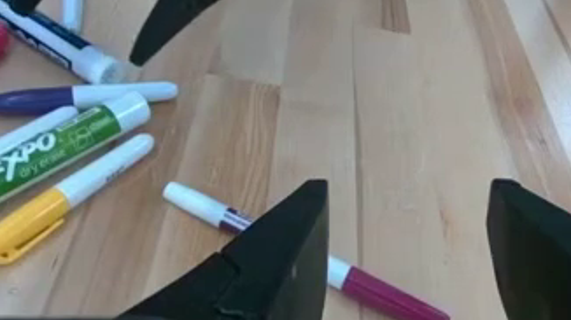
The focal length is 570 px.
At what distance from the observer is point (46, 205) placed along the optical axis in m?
0.25

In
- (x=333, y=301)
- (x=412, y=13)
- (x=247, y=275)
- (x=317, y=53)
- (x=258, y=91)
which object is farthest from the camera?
(x=412, y=13)

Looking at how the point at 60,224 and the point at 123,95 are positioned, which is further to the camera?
the point at 123,95

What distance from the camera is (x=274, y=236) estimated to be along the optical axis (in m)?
0.08

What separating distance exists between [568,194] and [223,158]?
0.632ft

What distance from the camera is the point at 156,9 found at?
0.820 ft

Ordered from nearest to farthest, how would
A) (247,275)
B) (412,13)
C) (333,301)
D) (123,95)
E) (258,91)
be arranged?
1. (247,275)
2. (333,301)
3. (123,95)
4. (258,91)
5. (412,13)

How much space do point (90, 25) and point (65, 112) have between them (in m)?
0.08

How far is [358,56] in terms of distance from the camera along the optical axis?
0.37 m

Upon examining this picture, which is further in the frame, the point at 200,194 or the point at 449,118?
the point at 449,118

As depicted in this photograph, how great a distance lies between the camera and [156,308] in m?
0.07

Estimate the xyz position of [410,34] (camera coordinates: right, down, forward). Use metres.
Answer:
(0.090, -0.091, 0.395)

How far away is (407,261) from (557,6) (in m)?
0.33

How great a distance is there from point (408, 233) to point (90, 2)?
24.3cm

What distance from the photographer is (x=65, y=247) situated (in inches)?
9.77

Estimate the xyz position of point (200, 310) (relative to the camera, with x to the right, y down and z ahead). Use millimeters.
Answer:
(-9, 16, 63)

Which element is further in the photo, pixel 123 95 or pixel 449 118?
pixel 449 118

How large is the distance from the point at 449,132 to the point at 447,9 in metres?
0.14

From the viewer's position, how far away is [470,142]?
1.068 ft

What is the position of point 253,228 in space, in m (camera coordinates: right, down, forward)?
(-0.004, 0.010, 0.085)

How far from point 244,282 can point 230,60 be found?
0.29 meters

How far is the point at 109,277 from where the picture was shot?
241mm

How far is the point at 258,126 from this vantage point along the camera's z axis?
310 mm
